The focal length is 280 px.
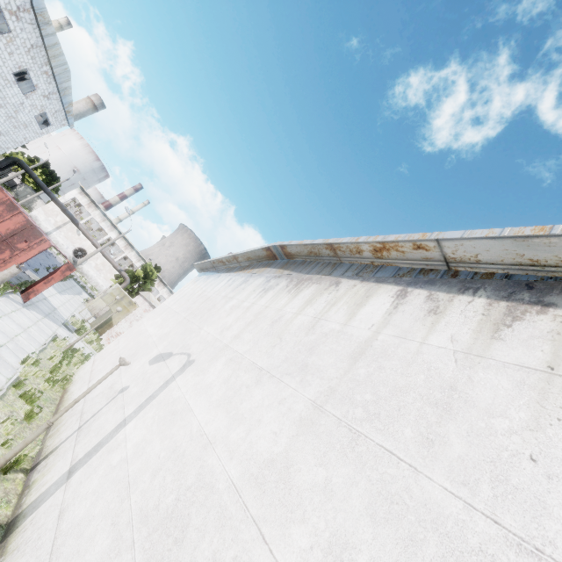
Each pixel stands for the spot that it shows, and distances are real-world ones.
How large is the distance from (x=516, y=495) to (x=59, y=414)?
8534mm

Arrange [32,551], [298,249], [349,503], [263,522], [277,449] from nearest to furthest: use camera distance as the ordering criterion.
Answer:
[349,503] < [263,522] < [277,449] < [32,551] < [298,249]

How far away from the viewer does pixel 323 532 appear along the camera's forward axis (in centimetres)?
251

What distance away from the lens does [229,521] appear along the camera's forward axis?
308 centimetres

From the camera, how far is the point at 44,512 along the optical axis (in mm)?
5203

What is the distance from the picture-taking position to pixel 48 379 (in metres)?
10.9

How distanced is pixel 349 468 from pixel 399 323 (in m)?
2.08

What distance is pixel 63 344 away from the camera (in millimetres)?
15258

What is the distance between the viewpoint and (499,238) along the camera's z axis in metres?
3.54

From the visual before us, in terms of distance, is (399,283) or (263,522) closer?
(263,522)

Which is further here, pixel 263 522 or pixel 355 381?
pixel 355 381

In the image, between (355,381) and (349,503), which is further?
(355,381)

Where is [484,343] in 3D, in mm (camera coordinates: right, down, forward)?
(2262, 699, 3127)

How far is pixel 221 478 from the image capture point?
3613mm

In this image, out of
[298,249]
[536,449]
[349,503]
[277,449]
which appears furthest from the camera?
[298,249]

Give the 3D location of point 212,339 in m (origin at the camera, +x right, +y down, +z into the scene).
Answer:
(-1.83, 1.55, 7.47)

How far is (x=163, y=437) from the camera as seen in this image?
504cm

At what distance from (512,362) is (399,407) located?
1.20 m

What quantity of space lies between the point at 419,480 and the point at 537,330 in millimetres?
1969

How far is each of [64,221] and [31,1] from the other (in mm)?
39374

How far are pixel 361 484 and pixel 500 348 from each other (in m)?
2.01

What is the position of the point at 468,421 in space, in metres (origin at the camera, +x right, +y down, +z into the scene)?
(1.73, 1.30, 2.59)

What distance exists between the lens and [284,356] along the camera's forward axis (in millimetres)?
5043
